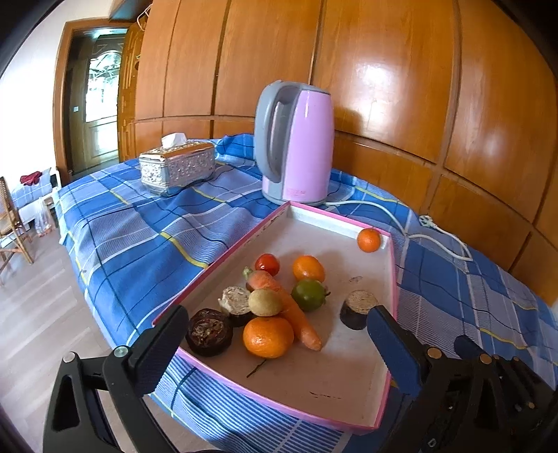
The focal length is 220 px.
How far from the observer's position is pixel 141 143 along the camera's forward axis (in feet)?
3.295

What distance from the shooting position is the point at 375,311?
9.5 centimetres

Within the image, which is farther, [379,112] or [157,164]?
[379,112]

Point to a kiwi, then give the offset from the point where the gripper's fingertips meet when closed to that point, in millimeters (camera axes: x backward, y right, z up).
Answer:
[265, 301], offset (-38, -9, -13)

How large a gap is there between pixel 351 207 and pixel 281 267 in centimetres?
27.4

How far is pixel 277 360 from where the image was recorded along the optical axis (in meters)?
0.163

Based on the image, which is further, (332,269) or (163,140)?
(163,140)

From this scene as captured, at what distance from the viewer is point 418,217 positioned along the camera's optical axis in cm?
48.2

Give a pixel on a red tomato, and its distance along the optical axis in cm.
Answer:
(267, 264), 23.3 cm

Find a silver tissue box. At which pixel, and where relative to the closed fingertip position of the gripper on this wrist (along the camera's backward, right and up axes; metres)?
(177,167), offset (-0.285, -0.220, 0.201)

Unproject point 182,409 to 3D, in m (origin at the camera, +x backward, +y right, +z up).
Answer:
(-0.126, -0.080, -0.140)

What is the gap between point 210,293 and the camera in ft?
0.702

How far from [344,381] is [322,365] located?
0.083 feet

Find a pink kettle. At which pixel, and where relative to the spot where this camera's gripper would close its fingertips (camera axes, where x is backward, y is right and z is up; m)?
(296,143), offset (-0.221, 0.034, 0.213)

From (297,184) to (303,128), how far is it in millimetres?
108

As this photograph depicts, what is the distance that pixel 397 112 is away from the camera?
402 mm

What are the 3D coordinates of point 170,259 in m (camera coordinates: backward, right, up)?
(-0.247, -0.135, -0.020)

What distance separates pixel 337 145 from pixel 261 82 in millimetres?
324

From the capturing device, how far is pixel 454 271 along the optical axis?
1.022 ft

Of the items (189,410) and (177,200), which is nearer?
(189,410)

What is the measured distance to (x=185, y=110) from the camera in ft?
2.409

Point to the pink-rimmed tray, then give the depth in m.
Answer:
(389, 264), 0.263 m

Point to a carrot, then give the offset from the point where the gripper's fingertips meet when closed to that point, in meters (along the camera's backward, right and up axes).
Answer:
(289, 308), offset (-0.051, 0.011, -0.022)
